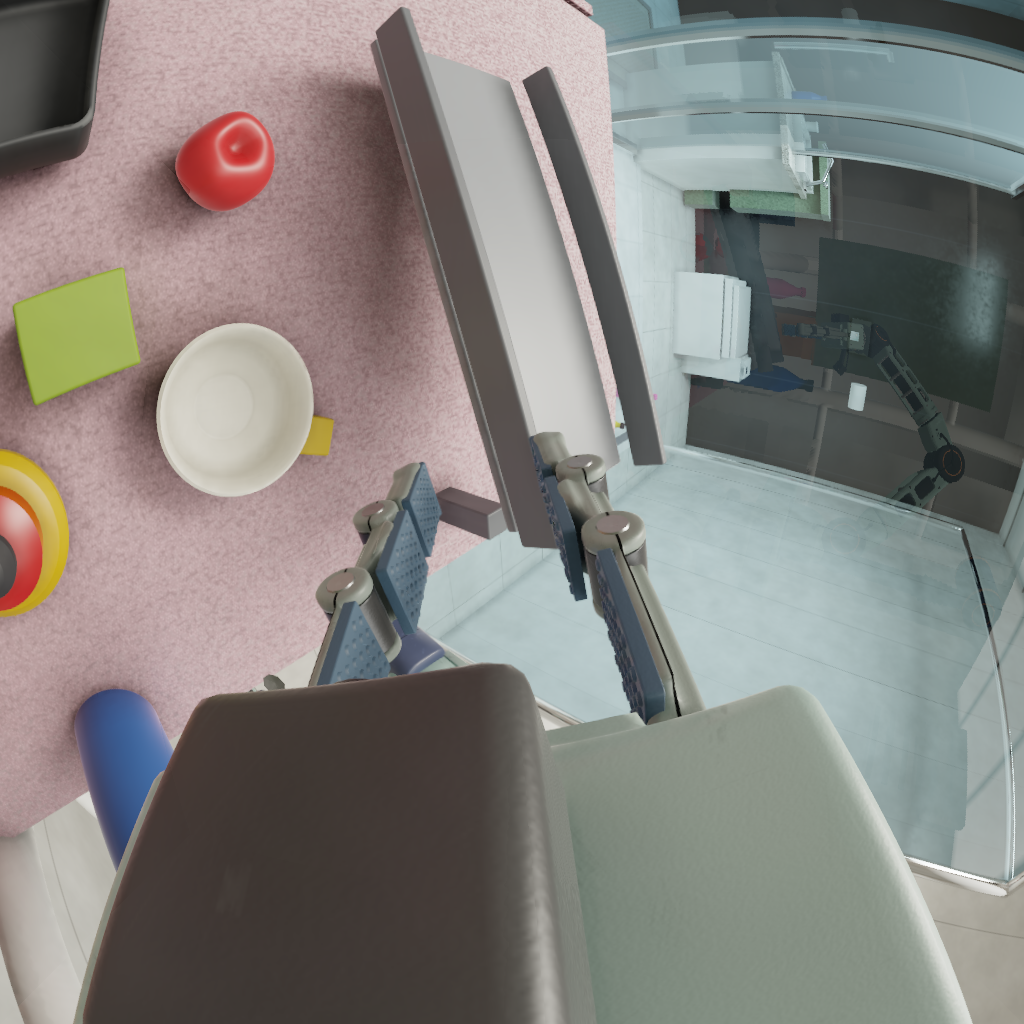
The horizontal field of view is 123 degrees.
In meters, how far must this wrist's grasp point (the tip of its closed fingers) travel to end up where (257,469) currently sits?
0.177

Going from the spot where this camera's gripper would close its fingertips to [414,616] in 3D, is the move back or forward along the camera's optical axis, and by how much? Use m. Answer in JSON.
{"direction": "back", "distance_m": 0.039}

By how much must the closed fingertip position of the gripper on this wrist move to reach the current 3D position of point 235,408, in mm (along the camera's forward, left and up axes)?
(88, 163, 60)

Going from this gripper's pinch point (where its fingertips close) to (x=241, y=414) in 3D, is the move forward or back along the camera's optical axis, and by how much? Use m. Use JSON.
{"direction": "forward", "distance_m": 0.092}

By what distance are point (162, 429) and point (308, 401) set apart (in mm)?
94

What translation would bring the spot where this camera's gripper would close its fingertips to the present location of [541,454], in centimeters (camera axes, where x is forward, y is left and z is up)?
(-0.7, -2.1, 1.5)

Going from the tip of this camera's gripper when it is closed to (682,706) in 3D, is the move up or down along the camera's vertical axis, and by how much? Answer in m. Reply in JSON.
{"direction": "down", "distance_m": 0.038}

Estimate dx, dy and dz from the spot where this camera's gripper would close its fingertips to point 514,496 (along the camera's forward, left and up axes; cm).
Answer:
(9.4, -1.2, 0.4)

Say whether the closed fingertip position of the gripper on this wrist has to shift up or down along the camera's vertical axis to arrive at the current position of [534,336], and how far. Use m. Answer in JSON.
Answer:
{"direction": "up", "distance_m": 0.113}

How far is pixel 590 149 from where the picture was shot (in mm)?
464

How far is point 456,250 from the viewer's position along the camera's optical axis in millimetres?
221

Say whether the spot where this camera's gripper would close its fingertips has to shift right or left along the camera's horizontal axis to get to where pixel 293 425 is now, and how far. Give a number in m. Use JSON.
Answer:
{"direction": "left", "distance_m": 0.128}

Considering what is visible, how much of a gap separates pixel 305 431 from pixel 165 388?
0.094m

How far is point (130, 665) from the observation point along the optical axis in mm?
237

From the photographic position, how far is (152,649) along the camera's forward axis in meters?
0.249

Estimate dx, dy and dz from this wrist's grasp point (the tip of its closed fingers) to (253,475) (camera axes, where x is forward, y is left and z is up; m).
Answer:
(0.090, 0.148, 0.018)

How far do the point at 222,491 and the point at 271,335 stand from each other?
0.094 metres

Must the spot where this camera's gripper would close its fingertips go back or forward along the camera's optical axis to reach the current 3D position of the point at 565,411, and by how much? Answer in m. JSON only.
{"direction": "forward", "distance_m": 0.156}

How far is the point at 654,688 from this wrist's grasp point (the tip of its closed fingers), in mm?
111

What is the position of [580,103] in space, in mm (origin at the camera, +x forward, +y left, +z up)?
(424, -83, 495)
